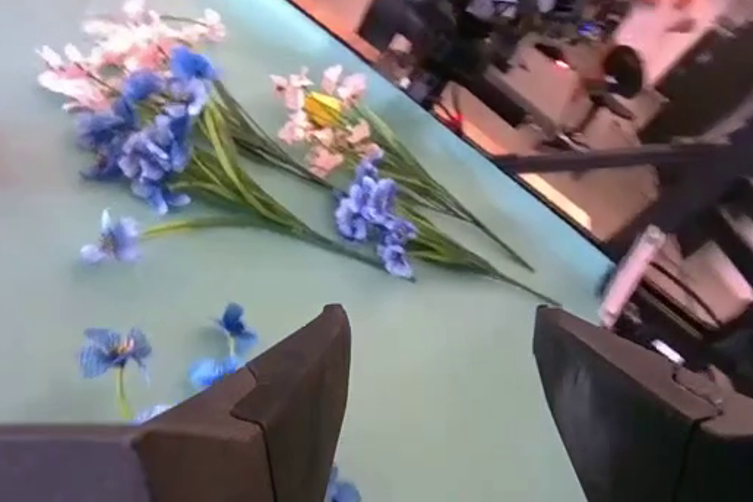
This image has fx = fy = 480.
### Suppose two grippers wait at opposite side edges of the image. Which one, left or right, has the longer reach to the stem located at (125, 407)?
right

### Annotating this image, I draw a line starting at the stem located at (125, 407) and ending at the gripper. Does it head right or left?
right

